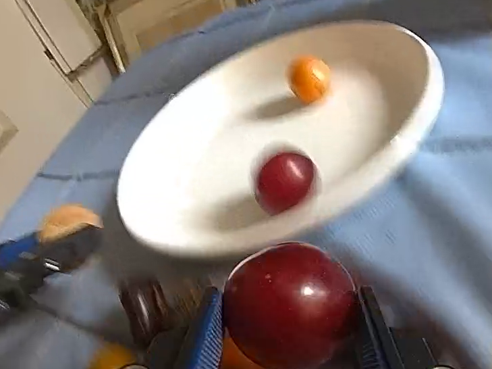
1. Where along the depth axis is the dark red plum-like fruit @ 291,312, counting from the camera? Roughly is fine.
11 cm
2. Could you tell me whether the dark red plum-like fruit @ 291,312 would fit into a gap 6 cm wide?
Yes
